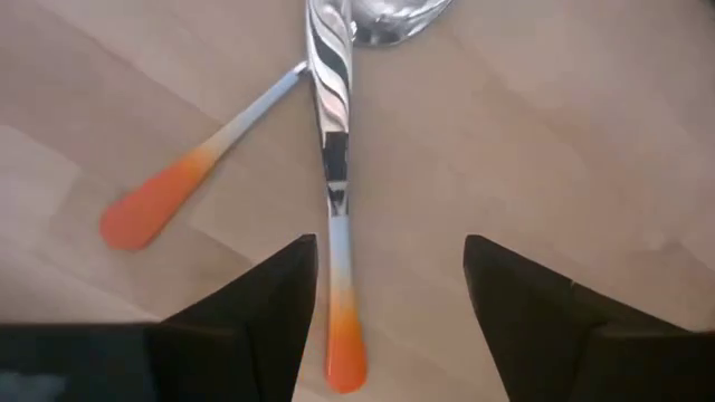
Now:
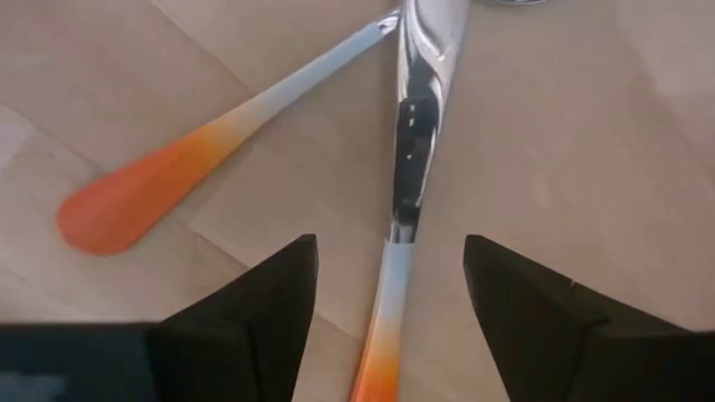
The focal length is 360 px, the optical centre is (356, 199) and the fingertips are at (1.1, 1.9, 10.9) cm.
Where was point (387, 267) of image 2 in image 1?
[332, 233]
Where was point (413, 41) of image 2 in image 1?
[319, 92]
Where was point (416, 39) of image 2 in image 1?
[320, 91]
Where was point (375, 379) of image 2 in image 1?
[341, 331]
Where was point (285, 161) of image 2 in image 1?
[249, 171]
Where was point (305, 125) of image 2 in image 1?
[259, 144]
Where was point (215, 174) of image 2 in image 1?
[202, 185]
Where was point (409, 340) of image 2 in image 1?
[362, 296]
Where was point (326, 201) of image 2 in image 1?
[283, 197]
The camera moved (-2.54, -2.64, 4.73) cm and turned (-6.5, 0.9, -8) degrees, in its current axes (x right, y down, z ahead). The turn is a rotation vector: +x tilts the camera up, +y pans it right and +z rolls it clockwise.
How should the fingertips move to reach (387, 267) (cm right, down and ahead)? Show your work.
Same point in image 1: (332, 233)
Lens distortion: small
Without the rotation = (332, 233) rotated by (6.5, -0.9, 8) degrees = (325, 188)
Disparity in y = 188 - 267 = -79 px
Pixels from centre = 188 - 199 = -11 px
Depth = (focal length * move down - pixels from centre * move ahead) / disparity = (360 * (-2.64) - (-11) * 4.73) / (-79) = (-950.4 - (-52.03)) / (-79) = -898.37 / (-79) = 11.4 cm
Right of the camera = (x - centre x) * depth / focal length = (387 - 356) * 11.4 / 360 = 1.0 cm
Down from the camera = (y - centre y) * depth / focal length = (267 - 199) * 11.4 / 360 = 2.2 cm
Offset = (right, down, depth) - fingertips = (1.0, 2.2, 11.4) - (1.1, 1.9, 10.9) = (-0.1, 0.3, 0.5) cm
If I closed now, would that point be between the fingertips? yes
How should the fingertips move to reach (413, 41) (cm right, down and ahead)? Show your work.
Same point in image 1: (319, 92)
Lens distortion: small
Without the rotation = (319, 92) rotated by (6.5, -0.9, 8) degrees = (330, 41)
Disparity in x = 330 - 413 = -83 px
Pixels from centre = 330 - 356 = -26 px
Depth = (focal length * move right - pixels from centre * move ahead) / disparity = (360 * (-2.54) - (-26) * 4.73) / (-83) = (-914.4 - (-122.98)) / (-83) = -791.42 / (-83) = 9.5 cm
Right of the camera = (x - centre x) * depth / focal length = (413 - 356) * 9.5 / 360 = 1.5 cm
Down from the camera = (y - centre y) * depth / focal length = (41 - 199) * 9.5 / 360 = -4.2 cm
Offset = (right, down, depth) - fingertips = (1.5, -4.2, 9.5) - (1.1, 1.9, 10.9) = (0.4, -6.1, -1.4) cm
If I closed now, would that point be between the fingertips? no
